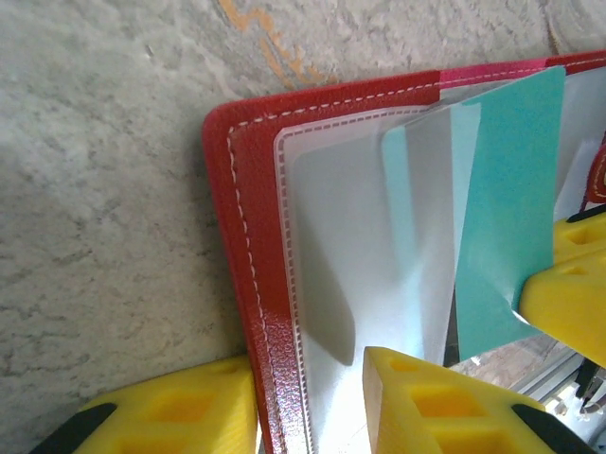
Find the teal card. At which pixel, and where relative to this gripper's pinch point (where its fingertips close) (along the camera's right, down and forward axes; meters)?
(511,209), offset (0.056, -0.040, 0.011)

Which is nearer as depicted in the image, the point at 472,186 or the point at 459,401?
the point at 459,401

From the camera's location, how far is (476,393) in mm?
66

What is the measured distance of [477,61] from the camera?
9.4 cm

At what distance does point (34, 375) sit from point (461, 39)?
11.1 centimetres

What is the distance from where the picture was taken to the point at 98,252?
5.9 cm

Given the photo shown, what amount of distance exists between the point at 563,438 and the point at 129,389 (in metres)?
0.07

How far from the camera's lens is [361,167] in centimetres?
7.6

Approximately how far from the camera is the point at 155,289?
0.221 ft

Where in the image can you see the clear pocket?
(350, 256)

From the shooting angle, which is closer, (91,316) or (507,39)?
(91,316)

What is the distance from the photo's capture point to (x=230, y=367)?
0.256 feet

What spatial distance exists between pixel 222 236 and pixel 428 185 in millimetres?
50

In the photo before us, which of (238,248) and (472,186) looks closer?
(238,248)

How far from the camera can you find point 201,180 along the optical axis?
0.07 m

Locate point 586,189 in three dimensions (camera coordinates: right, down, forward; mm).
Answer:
(116, -16, 152)

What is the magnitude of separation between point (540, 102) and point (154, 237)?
0.10 meters

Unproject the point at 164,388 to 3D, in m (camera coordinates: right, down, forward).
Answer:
(-0.027, 0.030, 0.070)

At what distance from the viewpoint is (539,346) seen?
225 millimetres
